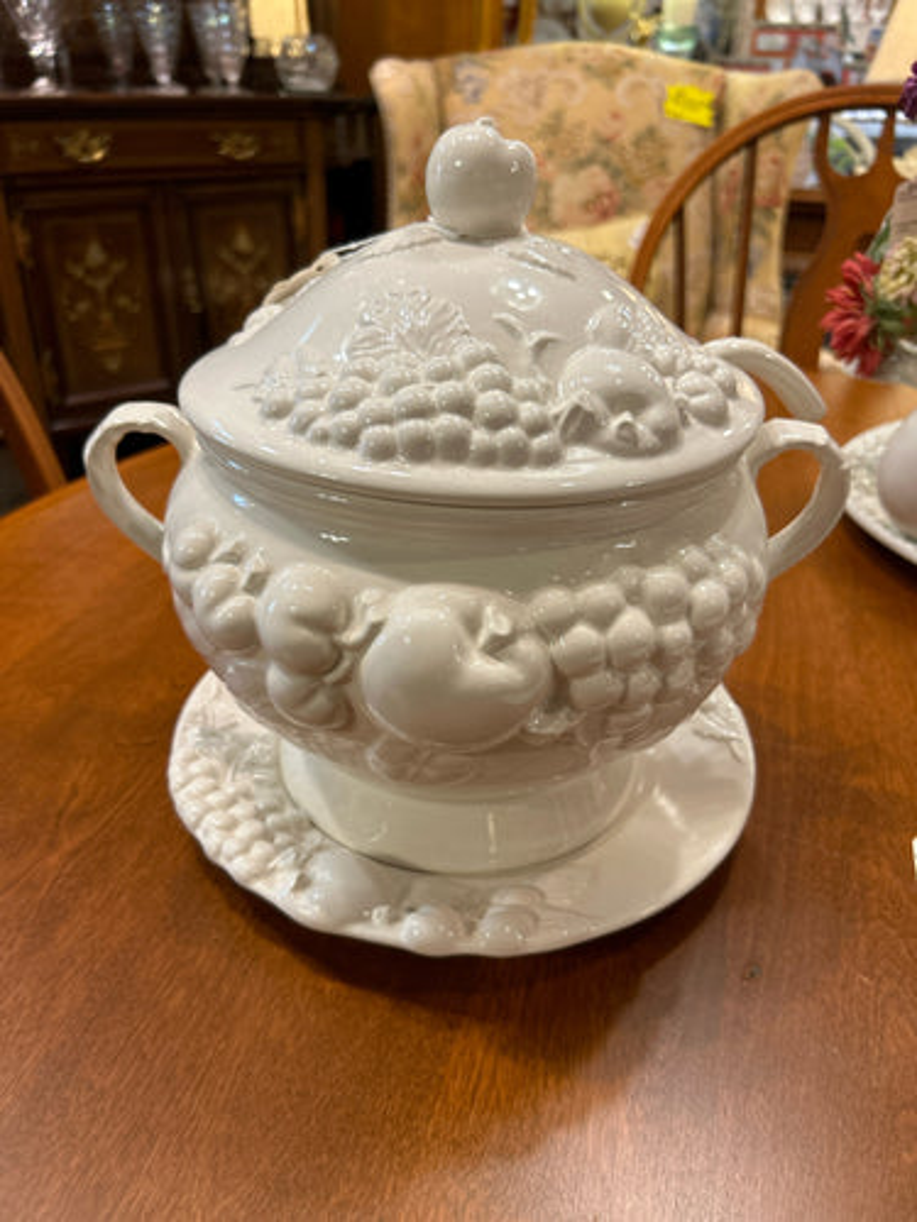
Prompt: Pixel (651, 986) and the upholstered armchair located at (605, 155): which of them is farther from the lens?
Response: The upholstered armchair located at (605, 155).

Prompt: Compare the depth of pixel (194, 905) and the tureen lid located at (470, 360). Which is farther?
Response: Pixel (194, 905).

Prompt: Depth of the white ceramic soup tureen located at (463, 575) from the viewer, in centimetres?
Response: ~58.0 cm.

